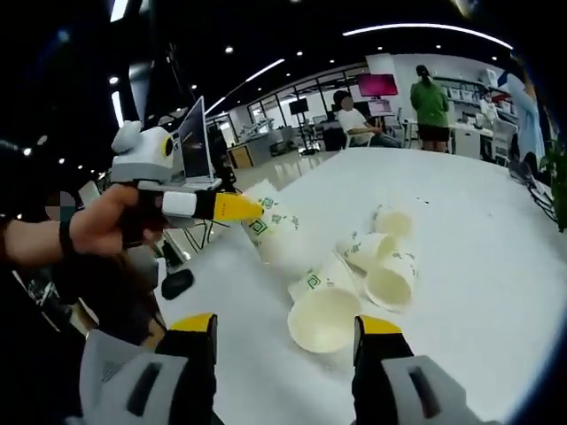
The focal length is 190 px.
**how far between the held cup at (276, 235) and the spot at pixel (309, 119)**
493.3 cm

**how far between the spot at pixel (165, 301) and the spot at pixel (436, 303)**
55.0 cm

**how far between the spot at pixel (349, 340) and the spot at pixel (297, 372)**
11.0 cm

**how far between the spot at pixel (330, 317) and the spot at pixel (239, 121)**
635.5 cm

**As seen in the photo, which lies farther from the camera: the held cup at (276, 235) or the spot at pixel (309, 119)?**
The spot at pixel (309, 119)

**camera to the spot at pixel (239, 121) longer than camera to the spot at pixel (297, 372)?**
Yes

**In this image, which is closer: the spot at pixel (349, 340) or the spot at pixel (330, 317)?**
The spot at pixel (349, 340)

